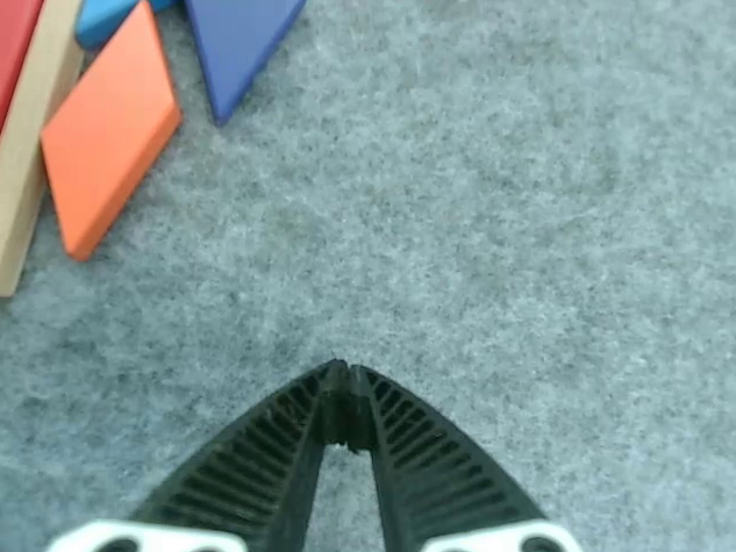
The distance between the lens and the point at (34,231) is 0.141 m.
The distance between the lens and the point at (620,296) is 0.146 m.
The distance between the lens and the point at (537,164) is 0.152 m.
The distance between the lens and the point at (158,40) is 0.146 m.
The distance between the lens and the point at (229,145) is 0.148 m.
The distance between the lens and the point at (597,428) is 0.139 m.
